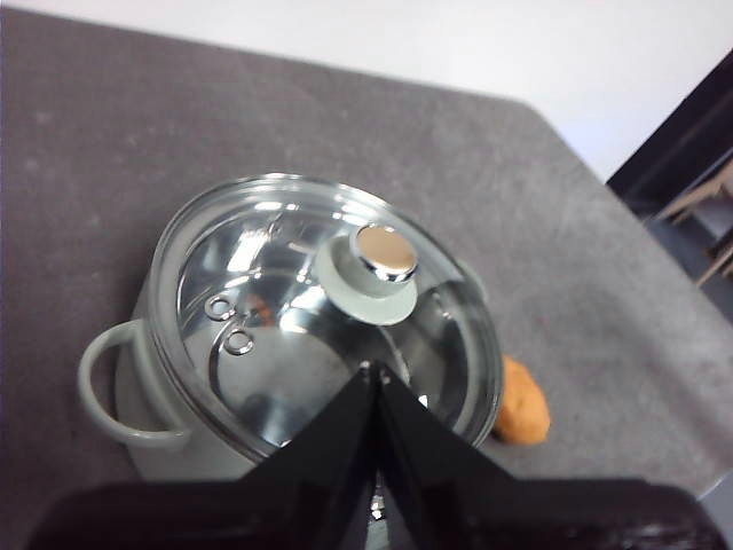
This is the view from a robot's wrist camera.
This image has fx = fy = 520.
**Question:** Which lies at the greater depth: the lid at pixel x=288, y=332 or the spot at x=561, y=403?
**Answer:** spot at x=561, y=403

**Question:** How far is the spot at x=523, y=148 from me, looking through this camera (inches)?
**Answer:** 38.7

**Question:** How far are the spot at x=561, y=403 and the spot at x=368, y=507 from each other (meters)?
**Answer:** 0.530

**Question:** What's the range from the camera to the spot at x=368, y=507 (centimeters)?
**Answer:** 10.8

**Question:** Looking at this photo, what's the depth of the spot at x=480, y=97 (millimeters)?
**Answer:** 1048

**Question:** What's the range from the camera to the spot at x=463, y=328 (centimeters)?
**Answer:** 40.0

